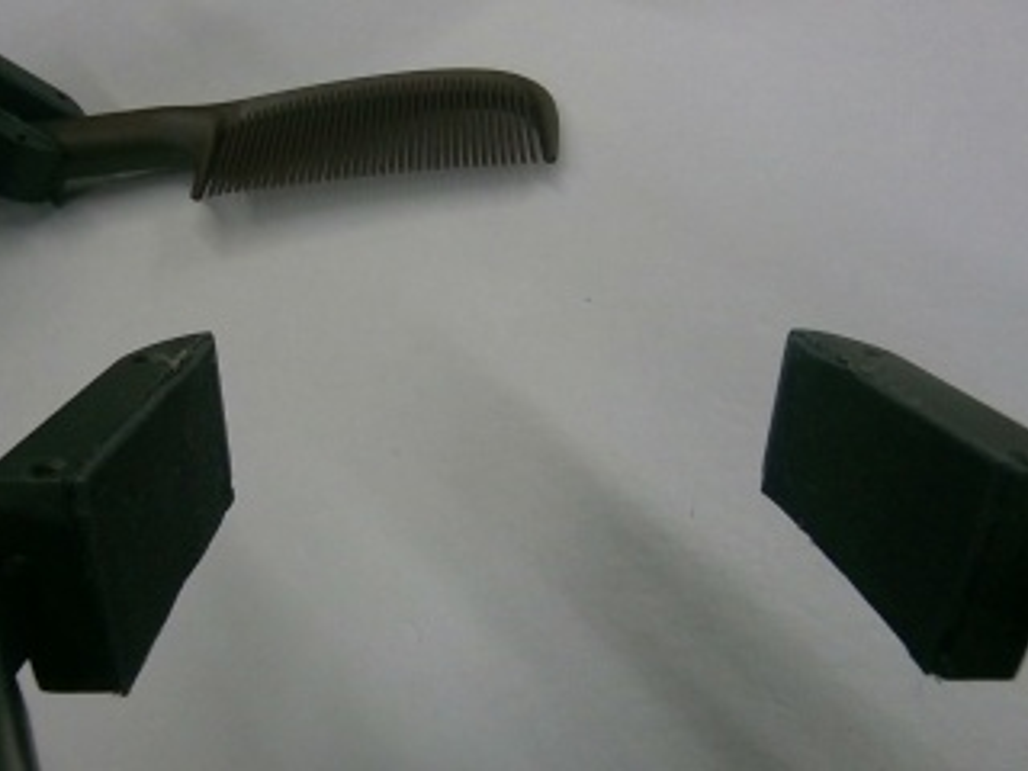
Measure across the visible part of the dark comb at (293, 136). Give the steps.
Physical size ~ 15.5 cm
Opposite edges: (66, 159), (555, 110)
Size in the image = sqrt((555 - 66)**2 + (159 - 110)**2) = 491 px
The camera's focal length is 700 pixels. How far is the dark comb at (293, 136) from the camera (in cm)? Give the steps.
Distance from the camera = focal length * physical size / size in the image = 700 * 15.5 / 491 = 22.1 cm
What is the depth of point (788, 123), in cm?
19.0
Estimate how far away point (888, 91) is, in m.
0.189
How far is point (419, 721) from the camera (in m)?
0.132
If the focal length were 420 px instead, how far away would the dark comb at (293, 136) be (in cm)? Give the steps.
Distance from the camera = focal length * physical size / size in the image = 420 * 15.5 / 491 = 13.3 cm
